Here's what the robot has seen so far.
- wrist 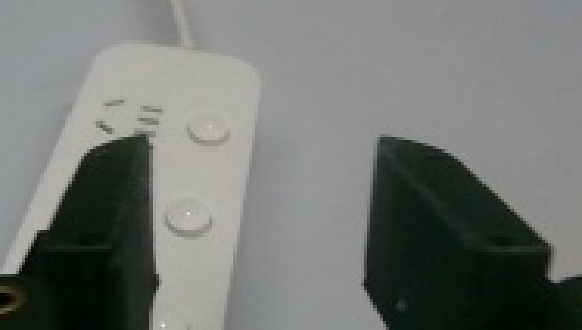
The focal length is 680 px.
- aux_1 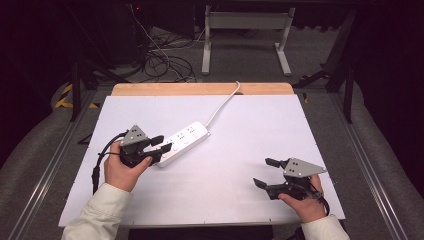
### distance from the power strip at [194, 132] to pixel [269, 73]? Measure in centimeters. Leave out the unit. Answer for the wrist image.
9.4

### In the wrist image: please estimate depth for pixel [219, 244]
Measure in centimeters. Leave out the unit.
21.1

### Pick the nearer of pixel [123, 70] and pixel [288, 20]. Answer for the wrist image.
pixel [123, 70]

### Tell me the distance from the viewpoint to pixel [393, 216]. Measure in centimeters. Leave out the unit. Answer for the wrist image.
10.0

